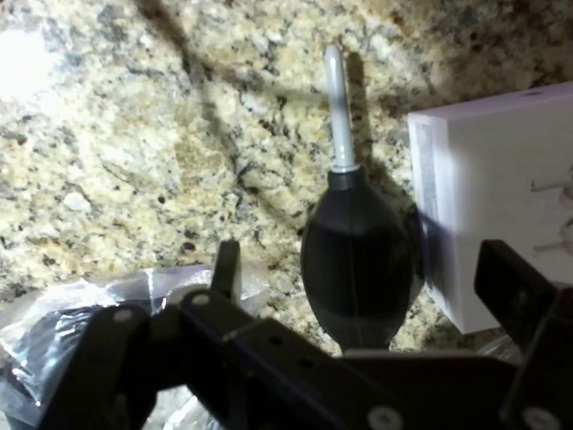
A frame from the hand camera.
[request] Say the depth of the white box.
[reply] approx. 18 centimetres
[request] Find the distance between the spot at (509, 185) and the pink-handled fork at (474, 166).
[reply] I'd need a view that shows the pink-handled fork, and this one doesn't.
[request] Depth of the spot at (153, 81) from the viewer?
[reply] approx. 21 centimetres
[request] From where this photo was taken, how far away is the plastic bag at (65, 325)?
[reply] approx. 20 centimetres
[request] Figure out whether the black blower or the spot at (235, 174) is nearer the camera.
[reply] the black blower
